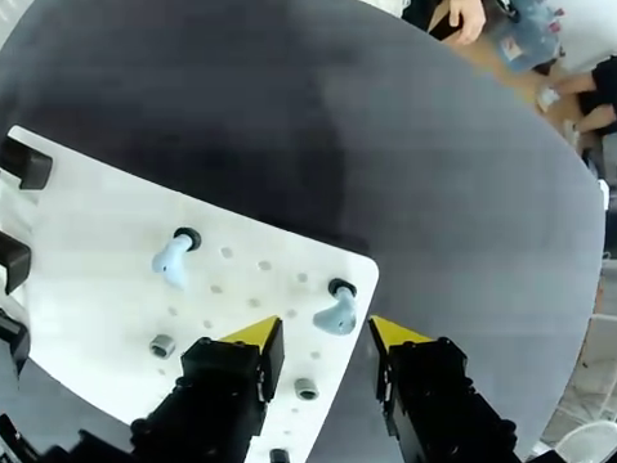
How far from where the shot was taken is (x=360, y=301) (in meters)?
0.143

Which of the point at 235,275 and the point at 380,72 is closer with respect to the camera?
the point at 235,275

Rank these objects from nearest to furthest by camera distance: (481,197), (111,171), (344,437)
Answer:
(111,171), (344,437), (481,197)

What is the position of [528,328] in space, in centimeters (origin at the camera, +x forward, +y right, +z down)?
(17.6, 19.7, 9.2)

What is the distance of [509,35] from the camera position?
0.941m

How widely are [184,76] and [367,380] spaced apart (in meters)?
0.219

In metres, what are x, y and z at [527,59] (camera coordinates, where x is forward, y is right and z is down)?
(0.931, 1.218, -0.983)

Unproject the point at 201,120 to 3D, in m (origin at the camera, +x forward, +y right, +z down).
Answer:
(0.138, -0.062, -0.062)

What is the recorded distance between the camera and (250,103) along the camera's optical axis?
0.467 feet

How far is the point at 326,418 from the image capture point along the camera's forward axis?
0.473 ft

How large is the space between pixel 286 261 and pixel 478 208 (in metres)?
0.137

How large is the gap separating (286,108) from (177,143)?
2.59 inches

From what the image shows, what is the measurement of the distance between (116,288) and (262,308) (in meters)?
0.084

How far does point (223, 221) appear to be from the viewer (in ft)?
0.436

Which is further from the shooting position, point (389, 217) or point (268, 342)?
point (389, 217)

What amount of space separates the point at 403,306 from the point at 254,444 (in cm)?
13.1

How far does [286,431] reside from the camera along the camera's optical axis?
134 millimetres

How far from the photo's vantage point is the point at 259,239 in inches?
5.33

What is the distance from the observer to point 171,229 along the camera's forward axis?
0.421ft

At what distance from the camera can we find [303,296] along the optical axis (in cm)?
13.8

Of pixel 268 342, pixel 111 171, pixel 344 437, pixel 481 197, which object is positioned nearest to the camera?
pixel 268 342

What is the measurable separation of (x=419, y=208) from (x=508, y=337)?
144mm

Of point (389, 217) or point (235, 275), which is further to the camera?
point (389, 217)
